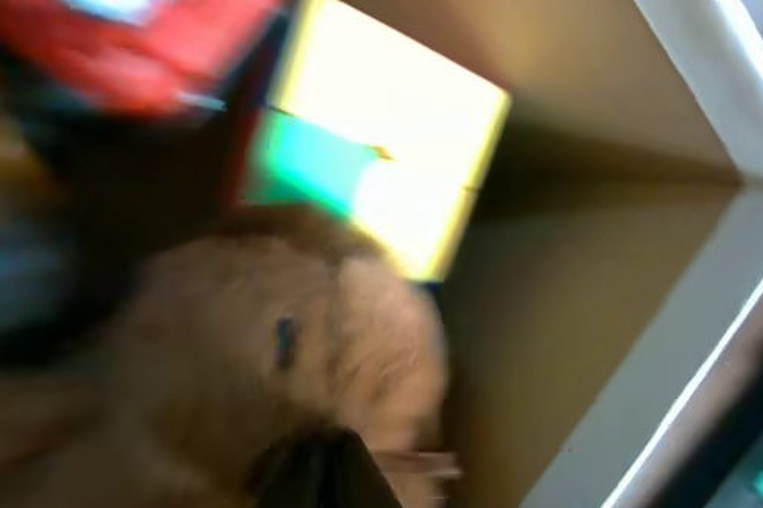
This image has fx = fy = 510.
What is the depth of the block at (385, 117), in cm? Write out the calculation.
Actual size ≈ 4.3 cm
Opposite edges: (338, 214), (422, 45)
Size in the image = √((422 − 338)² + (214 − 45)²) = 189 px
Distance from the camera = focal length × actual size / size in the image = 510 × 4.3 / 189 = 11.6 cm
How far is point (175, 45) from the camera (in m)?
0.10
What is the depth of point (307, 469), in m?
0.08
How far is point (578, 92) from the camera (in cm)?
11.4
